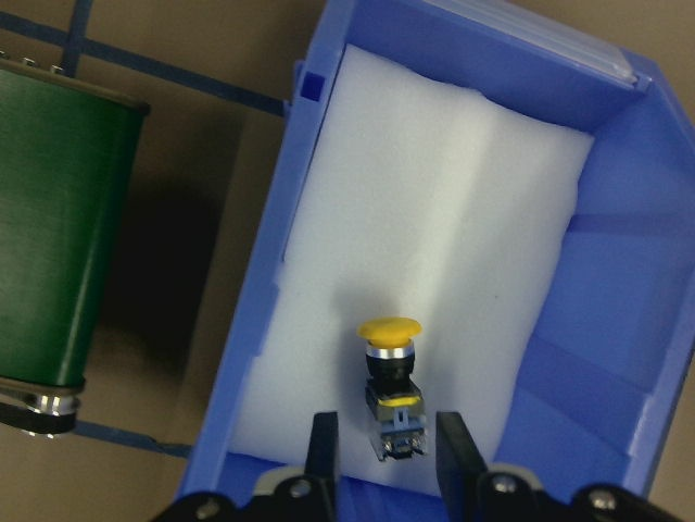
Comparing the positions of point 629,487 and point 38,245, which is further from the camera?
point 38,245

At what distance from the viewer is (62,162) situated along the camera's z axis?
25.5 cm

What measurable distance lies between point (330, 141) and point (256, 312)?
141 mm

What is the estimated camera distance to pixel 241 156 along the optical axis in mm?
331

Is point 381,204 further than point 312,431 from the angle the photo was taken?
Yes

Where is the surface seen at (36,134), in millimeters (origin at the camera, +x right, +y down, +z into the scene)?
(-156, -63, 251)

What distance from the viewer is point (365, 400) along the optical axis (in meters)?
0.326

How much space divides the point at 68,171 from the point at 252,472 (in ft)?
0.647

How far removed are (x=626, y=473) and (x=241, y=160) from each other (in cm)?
27.6

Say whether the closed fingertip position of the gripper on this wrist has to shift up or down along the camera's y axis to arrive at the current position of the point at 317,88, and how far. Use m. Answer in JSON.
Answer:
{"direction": "up", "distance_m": 0.125}

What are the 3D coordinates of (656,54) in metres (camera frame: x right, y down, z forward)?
(0.220, -0.148, 0.360)

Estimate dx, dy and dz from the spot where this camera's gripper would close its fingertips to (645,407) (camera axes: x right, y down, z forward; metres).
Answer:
(0.125, 0.010, 0.072)

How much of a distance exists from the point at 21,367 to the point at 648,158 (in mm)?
352

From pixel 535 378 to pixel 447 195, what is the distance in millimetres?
128

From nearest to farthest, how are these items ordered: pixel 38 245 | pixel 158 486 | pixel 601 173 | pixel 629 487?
pixel 629 487 → pixel 38 245 → pixel 601 173 → pixel 158 486

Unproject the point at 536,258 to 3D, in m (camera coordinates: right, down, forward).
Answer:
(0.122, -0.002, 0.330)

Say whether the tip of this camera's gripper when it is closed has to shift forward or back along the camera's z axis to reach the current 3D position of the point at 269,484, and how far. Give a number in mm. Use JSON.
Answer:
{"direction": "back", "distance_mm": 46}

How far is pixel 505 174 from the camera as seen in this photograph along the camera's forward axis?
0.323 m

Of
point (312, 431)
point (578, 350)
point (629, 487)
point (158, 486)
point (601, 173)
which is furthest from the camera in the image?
point (158, 486)

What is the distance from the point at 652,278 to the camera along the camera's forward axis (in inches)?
9.90

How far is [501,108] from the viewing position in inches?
12.54

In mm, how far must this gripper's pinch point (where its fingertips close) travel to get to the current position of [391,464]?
187

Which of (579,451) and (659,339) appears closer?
(659,339)

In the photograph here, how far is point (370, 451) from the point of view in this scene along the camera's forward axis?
0.329 metres

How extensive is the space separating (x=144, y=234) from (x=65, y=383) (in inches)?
4.08

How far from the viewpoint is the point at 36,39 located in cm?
31.1

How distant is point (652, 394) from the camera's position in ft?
0.759
